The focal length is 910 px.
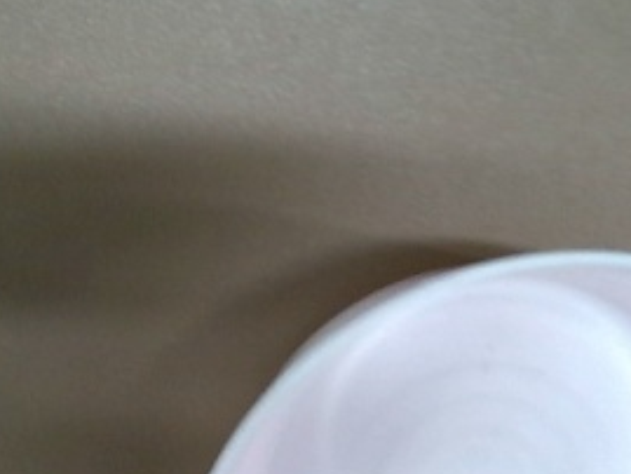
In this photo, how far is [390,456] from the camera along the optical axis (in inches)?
7.23

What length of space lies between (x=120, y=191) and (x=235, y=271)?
27 mm

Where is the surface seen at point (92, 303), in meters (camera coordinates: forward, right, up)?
(0.173, -0.043, -0.013)

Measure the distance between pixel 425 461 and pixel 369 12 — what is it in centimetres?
8.9

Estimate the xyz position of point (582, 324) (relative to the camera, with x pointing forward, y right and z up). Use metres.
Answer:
(0.183, 0.052, -0.018)

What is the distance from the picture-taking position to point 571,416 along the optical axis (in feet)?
0.611

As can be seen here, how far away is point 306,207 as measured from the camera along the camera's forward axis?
176mm

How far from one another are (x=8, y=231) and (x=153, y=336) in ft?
0.113

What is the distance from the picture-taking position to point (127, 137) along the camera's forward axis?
16.9 cm

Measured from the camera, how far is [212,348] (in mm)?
178

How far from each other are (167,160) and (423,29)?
0.053 m

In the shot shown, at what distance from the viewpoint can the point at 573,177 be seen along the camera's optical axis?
0.593 ft

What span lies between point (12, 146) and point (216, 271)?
0.147 feet

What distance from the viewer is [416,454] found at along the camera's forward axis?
18.4 cm

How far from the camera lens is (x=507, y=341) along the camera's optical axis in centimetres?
18.2

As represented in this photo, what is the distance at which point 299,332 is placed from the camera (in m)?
0.180

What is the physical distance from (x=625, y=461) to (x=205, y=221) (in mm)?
99

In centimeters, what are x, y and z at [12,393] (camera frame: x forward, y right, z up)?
(17.4, -6.0, -3.1)
